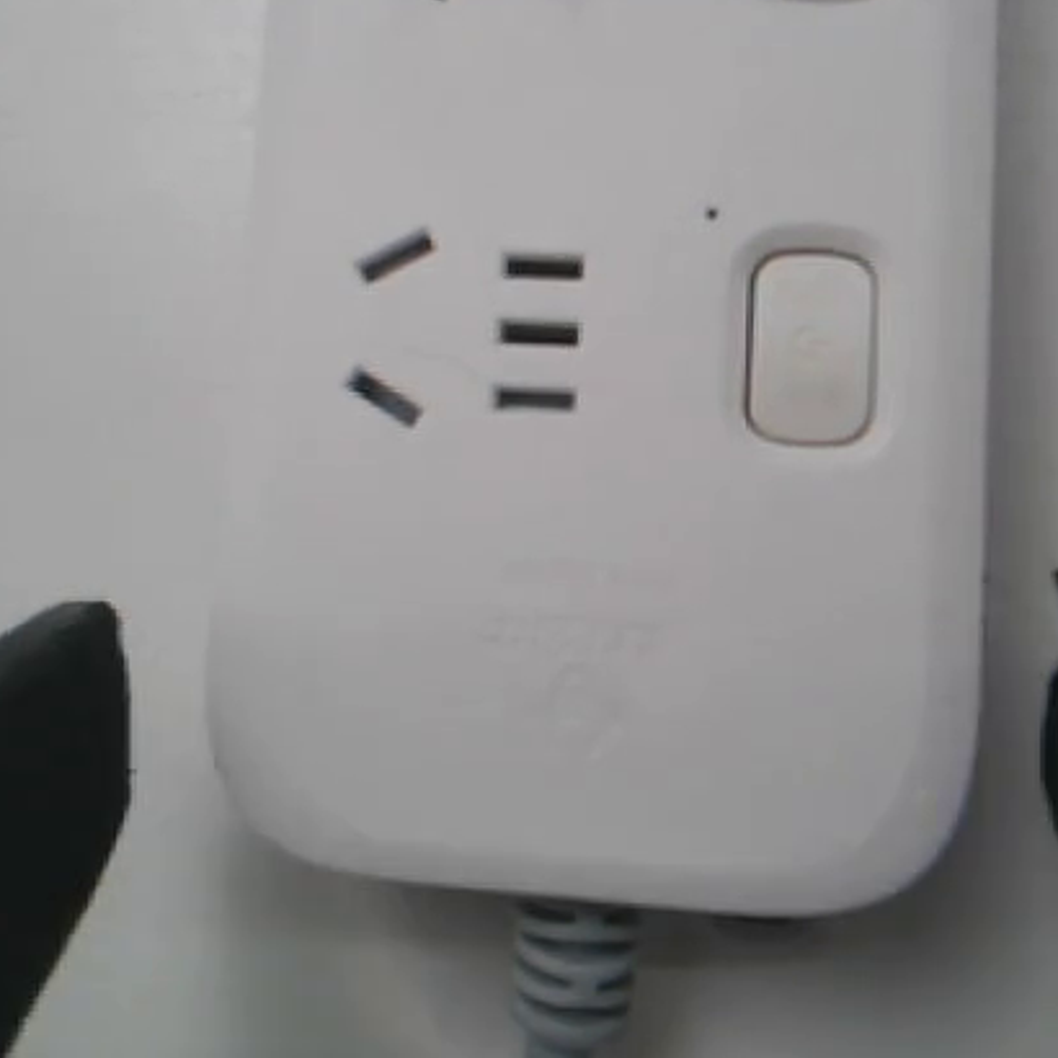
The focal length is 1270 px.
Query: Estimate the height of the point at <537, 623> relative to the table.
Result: 29 mm.
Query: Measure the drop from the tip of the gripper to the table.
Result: 19 mm.
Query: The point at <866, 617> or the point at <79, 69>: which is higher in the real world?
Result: The point at <866, 617>.
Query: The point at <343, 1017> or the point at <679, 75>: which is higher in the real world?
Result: The point at <679, 75>.
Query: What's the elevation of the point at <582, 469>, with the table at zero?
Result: 28 mm.
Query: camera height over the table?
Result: 141 mm.
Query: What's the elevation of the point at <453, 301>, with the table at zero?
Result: 27 mm.
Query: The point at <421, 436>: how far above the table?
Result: 28 mm.
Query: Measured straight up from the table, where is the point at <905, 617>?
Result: 29 mm.
